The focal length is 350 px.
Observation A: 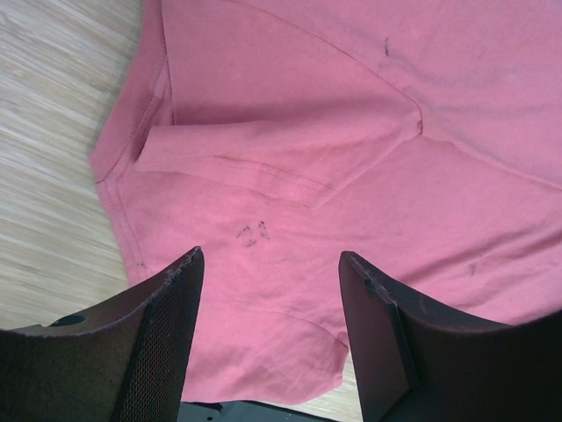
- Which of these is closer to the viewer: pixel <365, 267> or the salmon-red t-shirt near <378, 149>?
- Pixel <365, 267>
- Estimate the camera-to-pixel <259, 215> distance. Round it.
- 12 inches
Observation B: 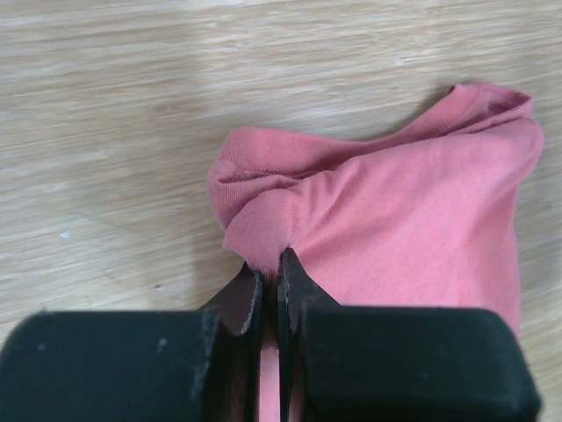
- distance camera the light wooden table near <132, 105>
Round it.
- 7 inches
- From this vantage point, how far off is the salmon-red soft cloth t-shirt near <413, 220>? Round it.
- 9 inches
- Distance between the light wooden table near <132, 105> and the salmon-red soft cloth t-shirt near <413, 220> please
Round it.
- 7 inches
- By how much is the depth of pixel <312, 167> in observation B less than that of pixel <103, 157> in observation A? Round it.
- 2 inches
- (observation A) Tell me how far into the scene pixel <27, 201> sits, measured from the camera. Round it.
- 10 inches
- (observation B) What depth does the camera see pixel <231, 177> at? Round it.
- 7 inches
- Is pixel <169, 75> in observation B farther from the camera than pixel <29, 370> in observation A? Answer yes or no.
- Yes
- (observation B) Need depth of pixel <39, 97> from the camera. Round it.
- 7 inches
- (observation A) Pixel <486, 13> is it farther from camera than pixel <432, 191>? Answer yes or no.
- No
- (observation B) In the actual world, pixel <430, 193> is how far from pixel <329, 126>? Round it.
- 3 inches
